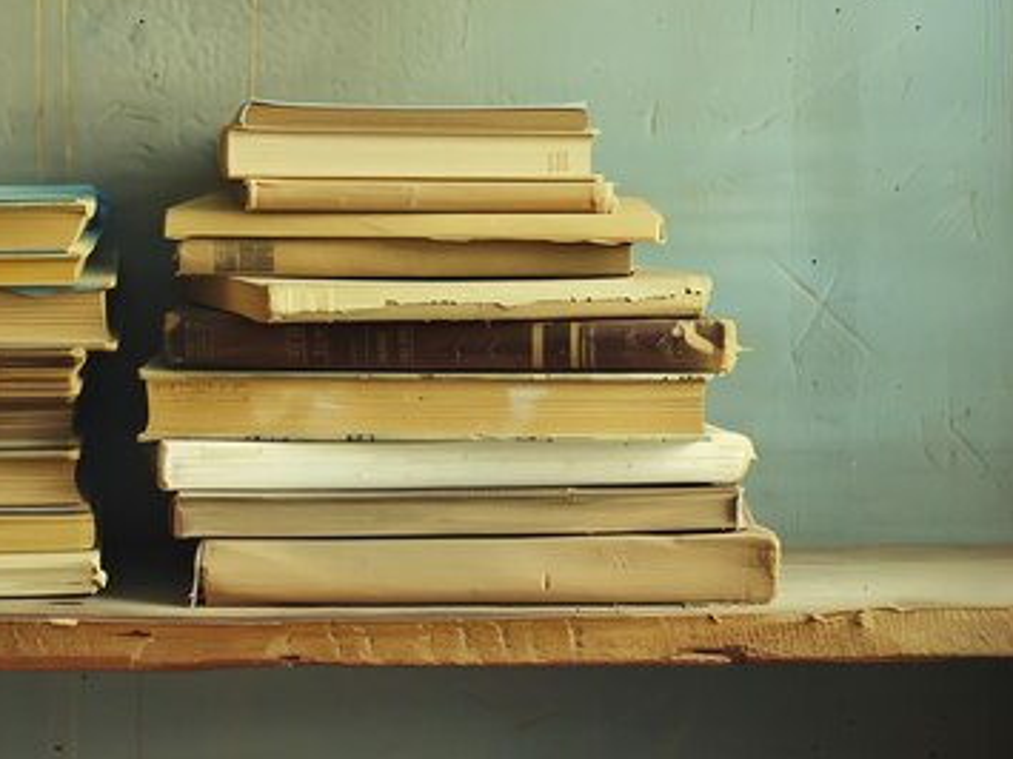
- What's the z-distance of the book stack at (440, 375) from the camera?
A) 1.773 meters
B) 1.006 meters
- B)
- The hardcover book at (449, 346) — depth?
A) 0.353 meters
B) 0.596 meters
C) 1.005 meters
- C)
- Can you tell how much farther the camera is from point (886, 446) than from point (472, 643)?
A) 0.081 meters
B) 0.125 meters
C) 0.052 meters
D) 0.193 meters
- D)
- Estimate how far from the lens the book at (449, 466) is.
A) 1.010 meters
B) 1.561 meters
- A)
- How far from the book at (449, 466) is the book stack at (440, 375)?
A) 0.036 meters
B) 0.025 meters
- A)
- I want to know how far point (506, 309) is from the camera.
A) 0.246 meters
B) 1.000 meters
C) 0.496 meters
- B)
